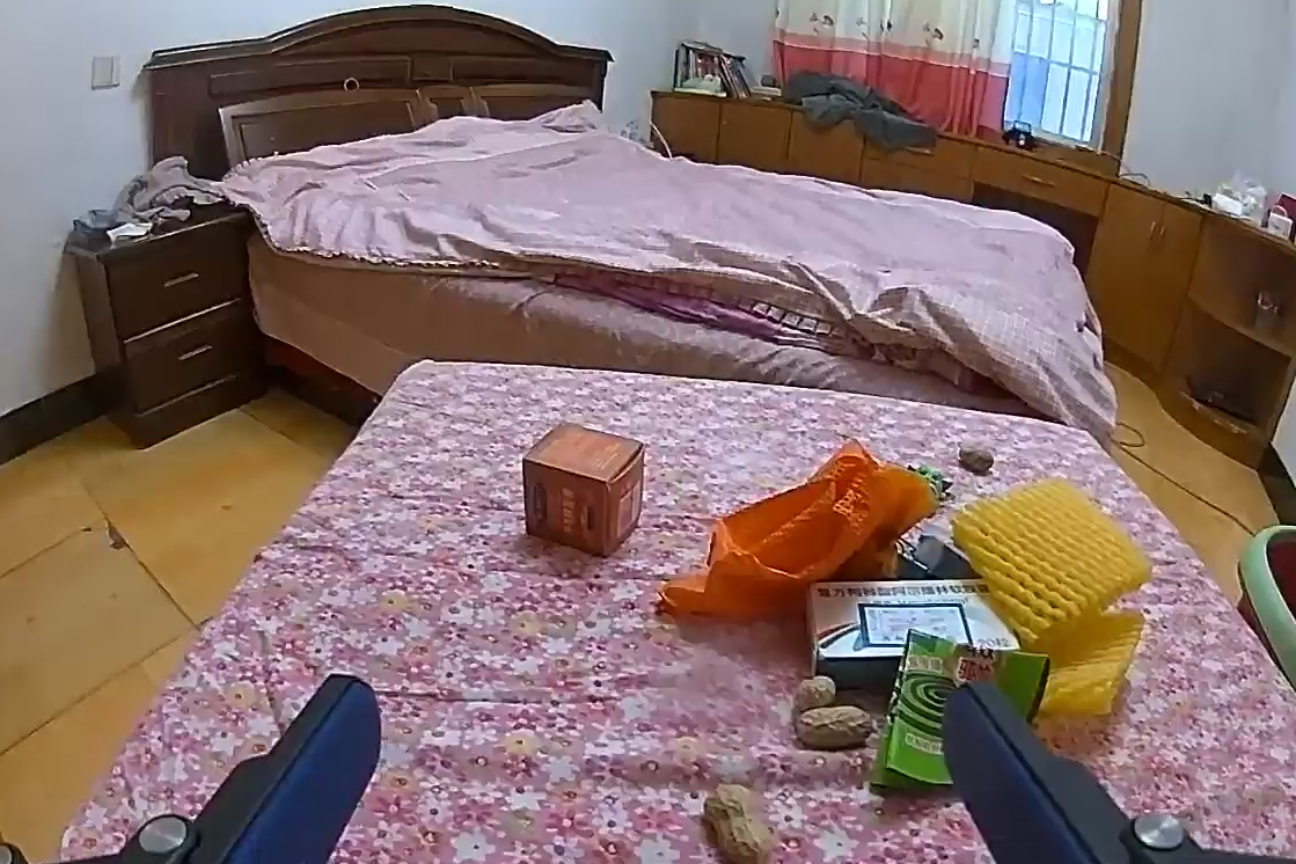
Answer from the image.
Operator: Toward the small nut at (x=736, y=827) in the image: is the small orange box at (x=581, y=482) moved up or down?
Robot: down
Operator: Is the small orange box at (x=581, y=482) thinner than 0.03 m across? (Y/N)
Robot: N
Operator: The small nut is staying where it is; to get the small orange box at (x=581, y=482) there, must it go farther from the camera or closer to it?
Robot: closer
